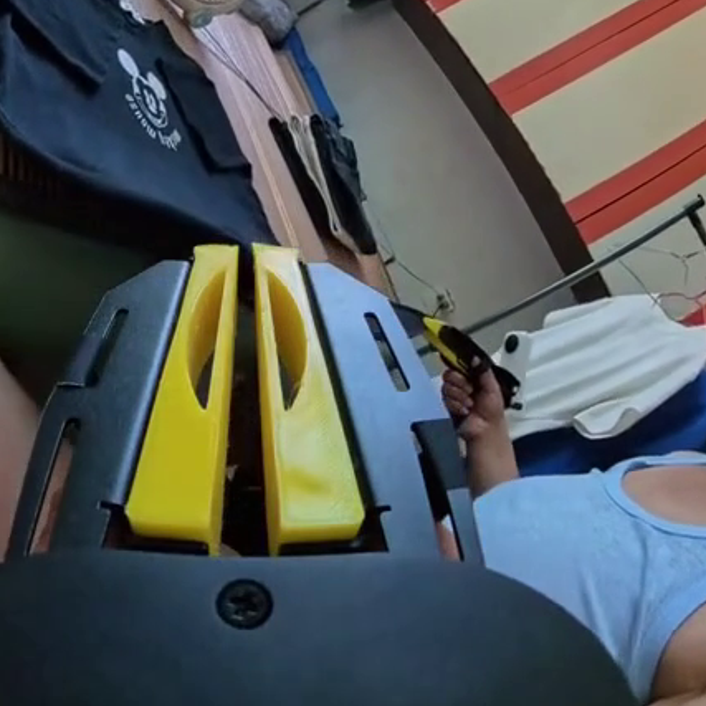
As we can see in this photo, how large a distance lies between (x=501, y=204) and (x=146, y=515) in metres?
2.442

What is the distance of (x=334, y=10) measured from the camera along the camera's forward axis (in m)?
2.368

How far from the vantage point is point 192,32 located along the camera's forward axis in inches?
42.40

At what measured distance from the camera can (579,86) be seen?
1.488 metres

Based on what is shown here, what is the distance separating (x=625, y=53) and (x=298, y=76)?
1.704 m

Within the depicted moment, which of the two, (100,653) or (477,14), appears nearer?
(100,653)

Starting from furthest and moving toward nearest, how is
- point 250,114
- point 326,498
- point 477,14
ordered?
point 477,14 → point 250,114 → point 326,498

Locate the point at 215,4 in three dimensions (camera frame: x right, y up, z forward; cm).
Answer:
(-35.6, 100.6, 105.4)

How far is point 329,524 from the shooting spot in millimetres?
70

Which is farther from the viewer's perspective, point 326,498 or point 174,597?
point 326,498

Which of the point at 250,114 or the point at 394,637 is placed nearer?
the point at 394,637

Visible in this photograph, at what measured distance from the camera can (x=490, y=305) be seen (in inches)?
90.65

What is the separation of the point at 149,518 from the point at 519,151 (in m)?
1.998

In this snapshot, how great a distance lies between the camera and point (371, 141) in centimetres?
242.8

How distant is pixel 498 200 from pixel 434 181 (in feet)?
1.162

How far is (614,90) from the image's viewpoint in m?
1.444

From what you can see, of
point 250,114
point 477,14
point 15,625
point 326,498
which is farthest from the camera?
point 477,14

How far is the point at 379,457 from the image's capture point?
0.257 feet

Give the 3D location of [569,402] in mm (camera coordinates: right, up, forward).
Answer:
(472, -121, 992)

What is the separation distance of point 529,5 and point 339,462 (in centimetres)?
209.8

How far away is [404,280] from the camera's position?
2.422 metres

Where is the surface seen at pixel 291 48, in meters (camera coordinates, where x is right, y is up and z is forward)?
(-0.280, 1.725, 2.276)

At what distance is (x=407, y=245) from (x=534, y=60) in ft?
3.703
